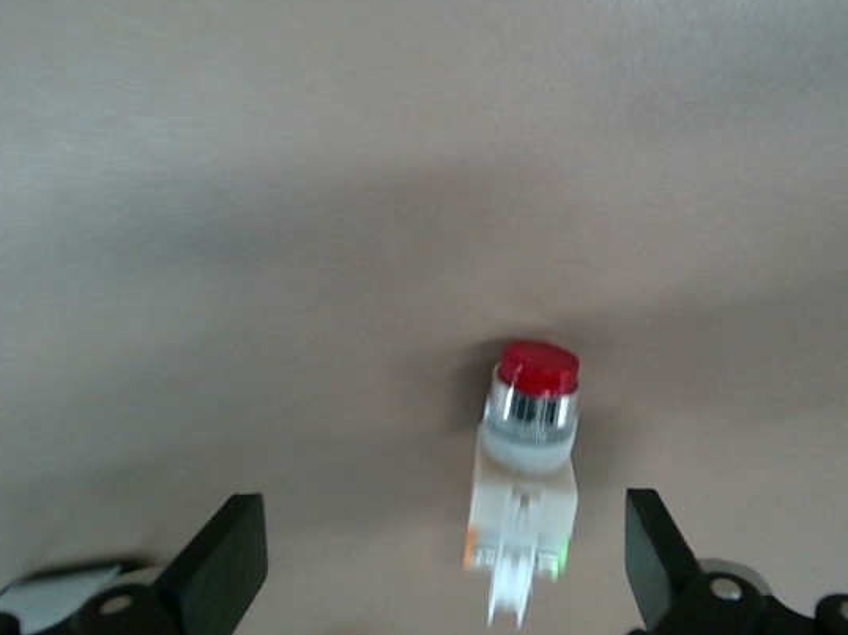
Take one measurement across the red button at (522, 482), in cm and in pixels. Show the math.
Physical size ≈ 3.0 cm
Endpoints: (474, 477), (575, 488)
Size in the image = sqrt((575 - 474)^2 + (488 - 477)^2) = 102 px
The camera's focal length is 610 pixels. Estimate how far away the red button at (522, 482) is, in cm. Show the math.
Depth = focal length * physical size / size in the image = 610 * 3.0 / 102 = 17.9 cm
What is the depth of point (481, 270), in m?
0.188
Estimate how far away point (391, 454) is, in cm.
20.7
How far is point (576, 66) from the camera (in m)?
0.170
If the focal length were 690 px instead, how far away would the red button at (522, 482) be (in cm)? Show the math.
Depth = focal length * physical size / size in the image = 690 * 3.0 / 102 = 20.3 cm
